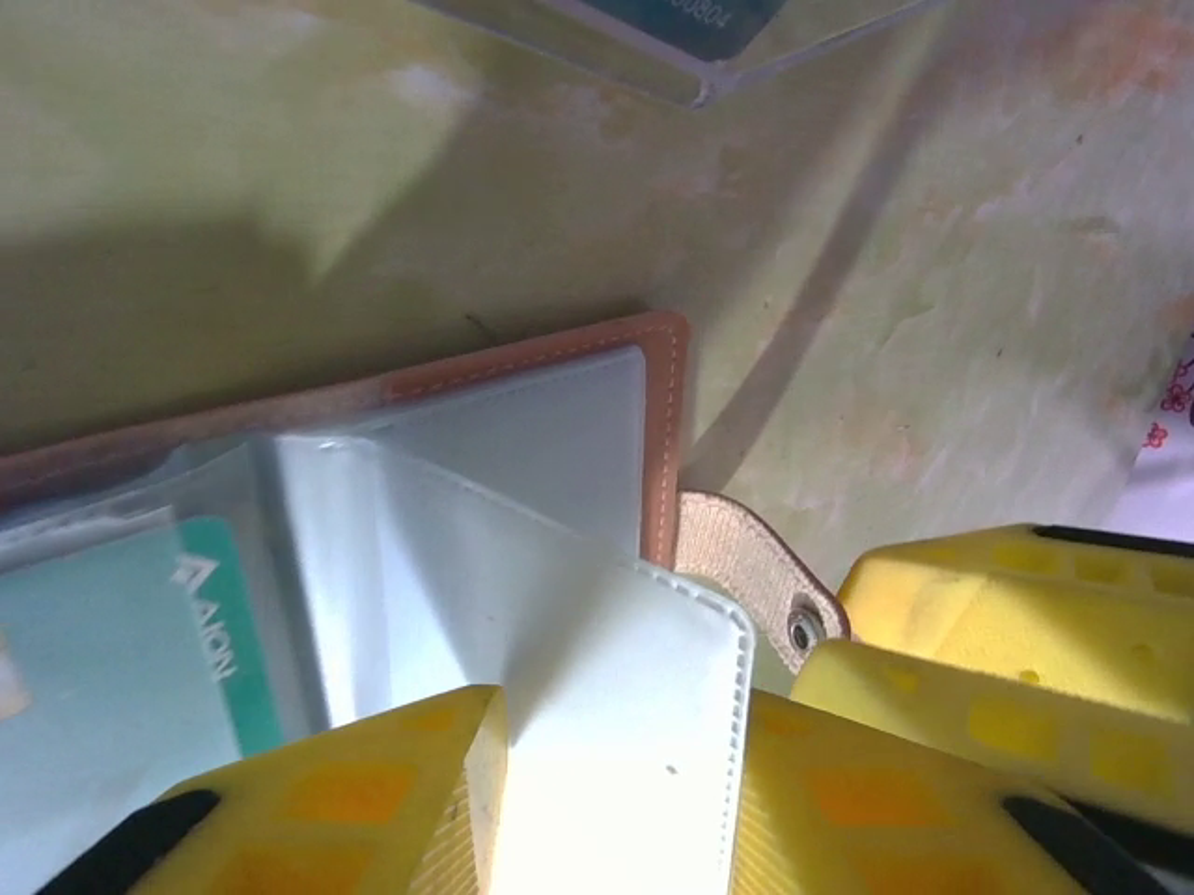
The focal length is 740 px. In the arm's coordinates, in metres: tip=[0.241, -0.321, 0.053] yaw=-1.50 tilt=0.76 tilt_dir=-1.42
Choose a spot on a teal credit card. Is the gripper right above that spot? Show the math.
Teal credit card: at (711, 28)
Spot straight below the gripper: (605, 675)
Error right in the picture ≈ 0.041 m
Error up in the picture ≈ 0.076 m
Picture right, in the arm's axes = (cos(yaw), sin(yaw)) = (cos(-1.50), sin(-1.50)) = (0.071, -0.997)
Picture up, in the arm's axes = (-sin(yaw), cos(yaw)) = (0.997, 0.071)
Move = error right × picture right + error up × picture up = 0.041 × (0.071, -0.997) + 0.076 × (0.997, 0.071) = (0.079, -0.035) m
Target = tip + move = (0.241, -0.321) + (0.079, -0.035) = (0.320, -0.356) m
Length of the move = √(0.079² + (-0.035)²) = 0.086 m
Lined up (within 0.02 m)? 0.086 ≥ 0.02, so no
